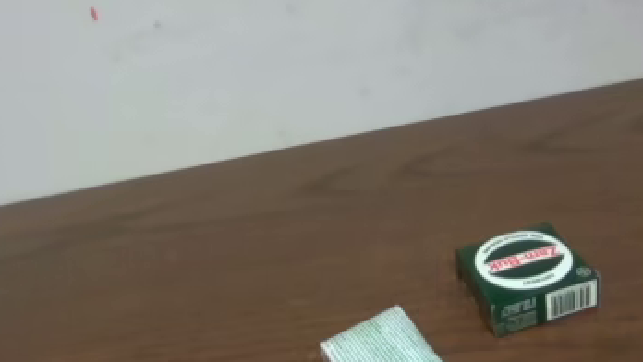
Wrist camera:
Seen from the camera, which is farther off, the small dark green box at pixel 527,279 or pixel 152,63? Answer: Pixel 152,63
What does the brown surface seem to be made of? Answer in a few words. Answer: Wood or wood-look laminate
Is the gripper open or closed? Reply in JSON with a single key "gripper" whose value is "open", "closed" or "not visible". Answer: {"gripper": "not visible"}
From where this photo was taken, how far away is pixel 61,314 (mm)? A rough figure will do. Answer: 447 mm
Is the gap between the camera and pixel 411,72 smaller than 400 mm? True or false? Answer: False
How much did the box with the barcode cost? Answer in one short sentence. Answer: The photo doesn't show what the box cost, so I can't tell.
